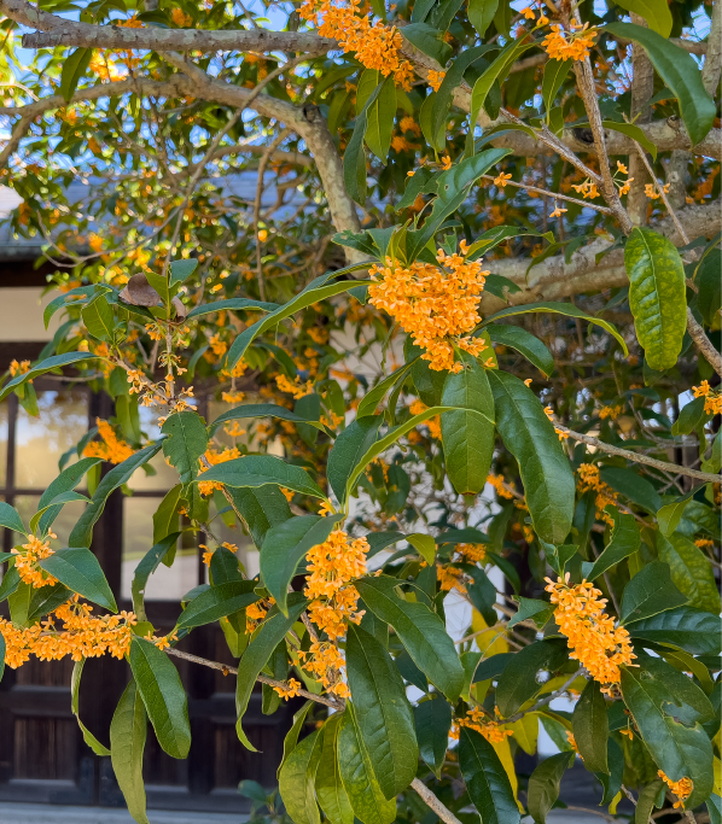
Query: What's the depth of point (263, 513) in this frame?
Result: approximately 27.0 inches
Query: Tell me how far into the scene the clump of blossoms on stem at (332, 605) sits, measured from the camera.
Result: approximately 24.5 inches
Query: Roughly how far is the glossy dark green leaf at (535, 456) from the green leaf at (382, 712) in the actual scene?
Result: approximately 6.6 inches
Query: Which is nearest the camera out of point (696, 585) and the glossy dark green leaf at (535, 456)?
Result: the glossy dark green leaf at (535, 456)
